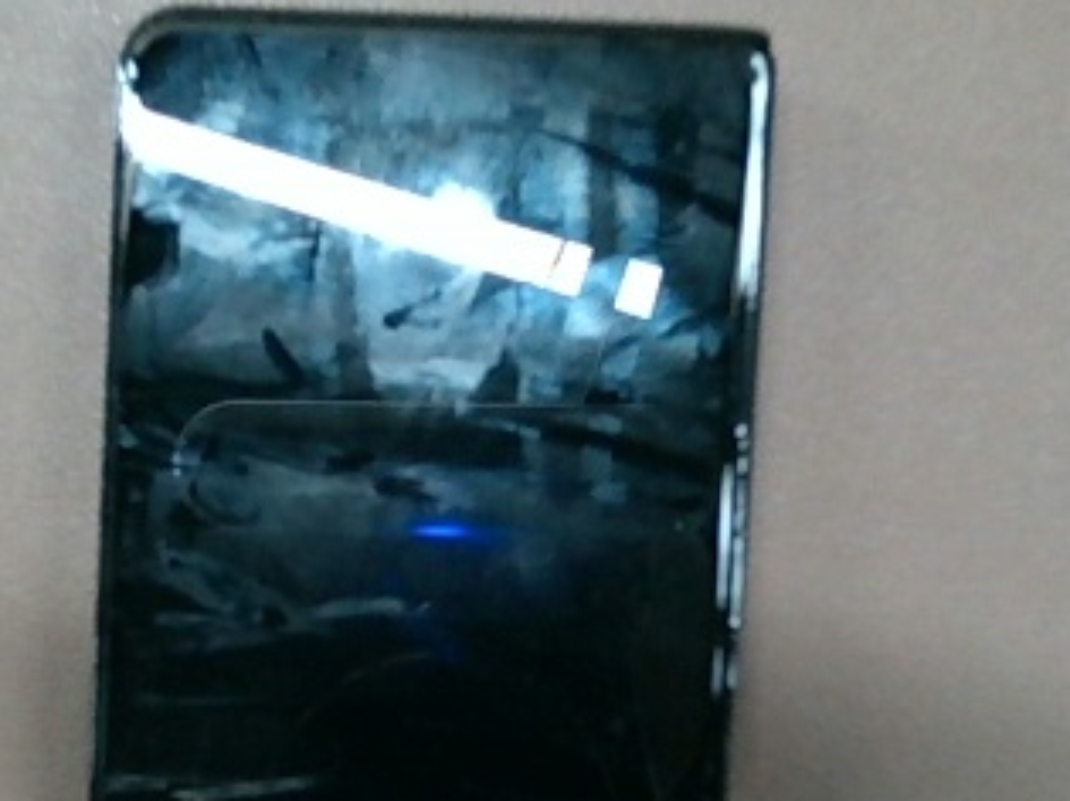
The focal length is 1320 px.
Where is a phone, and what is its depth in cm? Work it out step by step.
Position in the image: (436, 303)
Opposite edges: (100, 673), (728, 697)
Span in pixels = √((728 − 100)² + (697 − 673)²) = 628 px
Real span ≈ 6.4 cm
Depth = focal length × real span / span in pixels = 1320 × 6.4 / 628 = 13.5 cm
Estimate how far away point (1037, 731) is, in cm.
15.3
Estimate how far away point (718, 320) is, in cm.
13.0
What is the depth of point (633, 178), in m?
0.129
